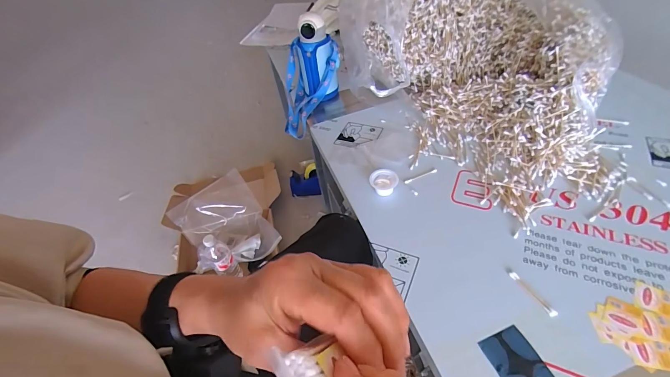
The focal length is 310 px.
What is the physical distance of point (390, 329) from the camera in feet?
0.59

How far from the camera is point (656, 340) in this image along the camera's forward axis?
394 mm

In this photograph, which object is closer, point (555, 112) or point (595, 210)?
point (595, 210)

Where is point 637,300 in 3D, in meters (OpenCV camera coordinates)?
(0.414, 0.153, 0.431)

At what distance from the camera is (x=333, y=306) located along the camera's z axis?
0.17 meters

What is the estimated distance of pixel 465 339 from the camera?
42.6 centimetres

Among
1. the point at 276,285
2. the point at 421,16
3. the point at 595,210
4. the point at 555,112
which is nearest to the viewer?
the point at 276,285

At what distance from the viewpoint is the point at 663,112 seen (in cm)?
64.9

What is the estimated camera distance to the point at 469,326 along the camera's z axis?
1.425 ft

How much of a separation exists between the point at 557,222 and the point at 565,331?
0.611 ft

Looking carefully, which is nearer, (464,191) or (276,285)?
(276,285)

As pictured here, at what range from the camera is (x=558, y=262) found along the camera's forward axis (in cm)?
48.0

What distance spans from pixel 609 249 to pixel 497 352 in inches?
10.04

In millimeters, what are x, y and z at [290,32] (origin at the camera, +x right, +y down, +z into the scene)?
(-169, -594, 1196)

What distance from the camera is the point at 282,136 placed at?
144.6 centimetres

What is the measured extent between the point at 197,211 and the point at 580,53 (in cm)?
111.3

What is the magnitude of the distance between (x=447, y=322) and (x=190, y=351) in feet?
1.11

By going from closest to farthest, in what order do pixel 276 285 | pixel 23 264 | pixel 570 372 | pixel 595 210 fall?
pixel 276 285 → pixel 23 264 → pixel 570 372 → pixel 595 210

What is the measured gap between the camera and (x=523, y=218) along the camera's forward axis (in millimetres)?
528

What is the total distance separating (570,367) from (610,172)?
1.242 ft

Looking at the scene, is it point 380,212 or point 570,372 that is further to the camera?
point 380,212

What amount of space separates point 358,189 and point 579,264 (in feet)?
1.23

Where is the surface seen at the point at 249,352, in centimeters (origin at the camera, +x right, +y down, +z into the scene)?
(-5.0, 9.6, 18.4)
